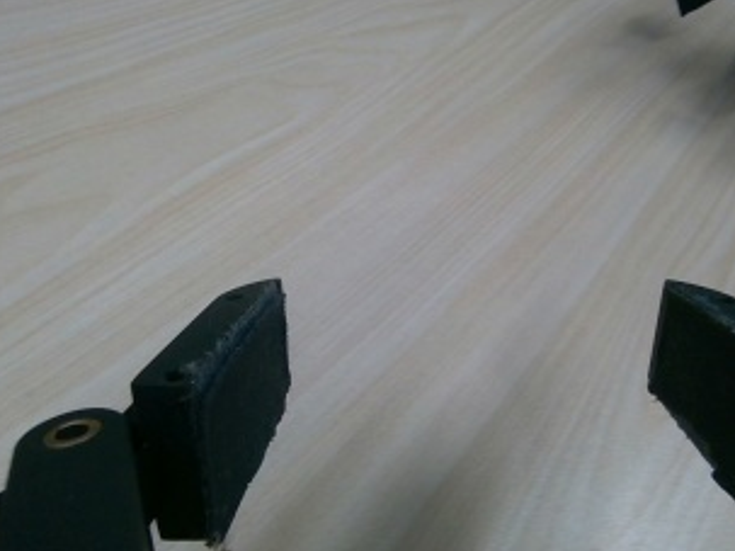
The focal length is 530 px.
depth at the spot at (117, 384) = 137 mm
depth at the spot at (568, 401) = 146 mm
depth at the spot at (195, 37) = 228 mm
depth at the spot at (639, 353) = 159 mm
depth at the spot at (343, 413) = 138 mm
